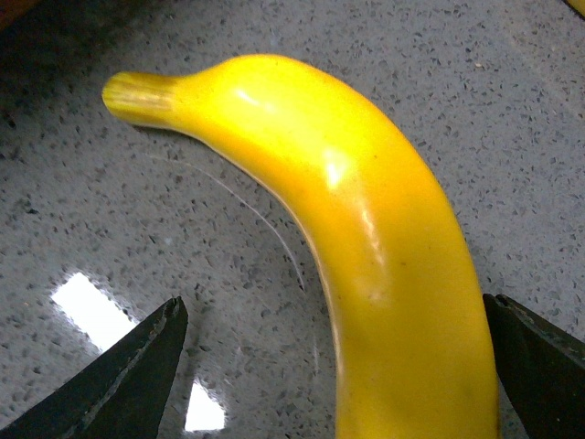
Operator: How far from the camera would you say pixel <147, 90> is, in cm? No need to be exact. Reply in plain English.
Robot: The range from the camera to pixel <147, 90> is 11 centimeters.
Operator: How far from the camera would you say pixel <95, 292> is, in cm? No need to be exact. Reply in plain English.
Robot: The range from the camera to pixel <95, 292> is 11 centimeters.
Operator: How far from the camera would you say pixel <428, 84> is, in cm? No need to be exact. Reply in plain English.
Robot: The range from the camera to pixel <428, 84> is 14 centimeters.
